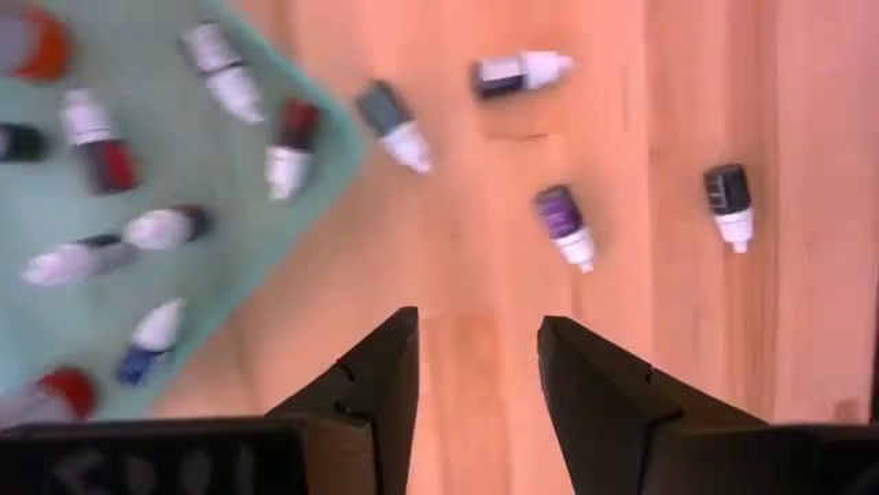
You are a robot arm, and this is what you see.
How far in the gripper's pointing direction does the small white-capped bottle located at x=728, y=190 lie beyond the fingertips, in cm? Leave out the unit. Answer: 13.3
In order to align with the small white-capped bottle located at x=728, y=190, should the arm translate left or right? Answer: right
